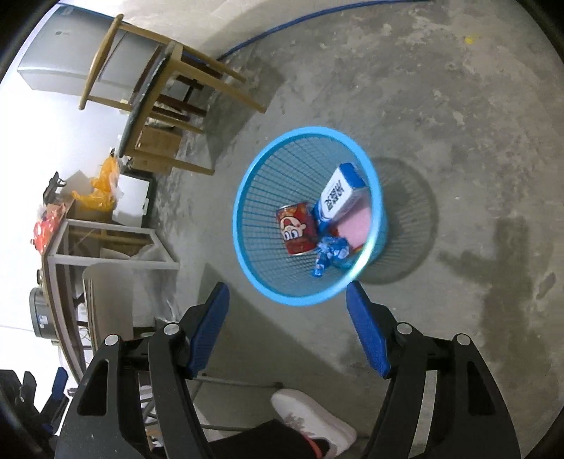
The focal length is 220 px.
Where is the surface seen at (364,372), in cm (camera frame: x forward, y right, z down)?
(38.7, 17.1, 30.8)

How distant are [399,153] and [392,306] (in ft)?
1.016

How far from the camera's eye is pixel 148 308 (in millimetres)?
1066

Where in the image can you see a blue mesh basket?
(307, 215)

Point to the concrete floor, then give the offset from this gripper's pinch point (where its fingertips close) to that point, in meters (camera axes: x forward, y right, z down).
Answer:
(458,124), offset (0.166, 0.349, -0.259)

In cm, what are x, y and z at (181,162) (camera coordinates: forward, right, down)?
(74.9, -41.7, -27.9)

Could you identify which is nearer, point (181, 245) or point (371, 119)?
point (371, 119)

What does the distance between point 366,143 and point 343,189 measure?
21.3cm

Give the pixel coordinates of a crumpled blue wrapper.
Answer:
(330, 254)

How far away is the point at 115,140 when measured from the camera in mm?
1409

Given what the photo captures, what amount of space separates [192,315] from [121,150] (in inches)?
30.68

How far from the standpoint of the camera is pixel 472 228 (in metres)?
0.285

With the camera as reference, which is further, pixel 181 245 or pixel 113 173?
pixel 113 173

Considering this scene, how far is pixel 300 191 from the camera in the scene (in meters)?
0.438

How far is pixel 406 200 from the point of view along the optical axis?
375mm

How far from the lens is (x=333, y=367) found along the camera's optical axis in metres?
0.436

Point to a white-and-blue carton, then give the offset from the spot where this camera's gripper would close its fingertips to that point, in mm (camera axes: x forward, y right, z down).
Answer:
(340, 196), offset (189, 80, -92)

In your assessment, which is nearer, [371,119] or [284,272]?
[284,272]

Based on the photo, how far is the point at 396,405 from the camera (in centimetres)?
3.9

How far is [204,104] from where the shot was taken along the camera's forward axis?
1061 mm

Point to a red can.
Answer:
(296, 231)

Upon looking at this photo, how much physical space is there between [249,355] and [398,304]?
1.624ft

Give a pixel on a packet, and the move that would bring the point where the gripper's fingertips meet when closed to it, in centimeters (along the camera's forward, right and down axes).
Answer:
(356, 226), offset (22.6, 11.6, -4.8)
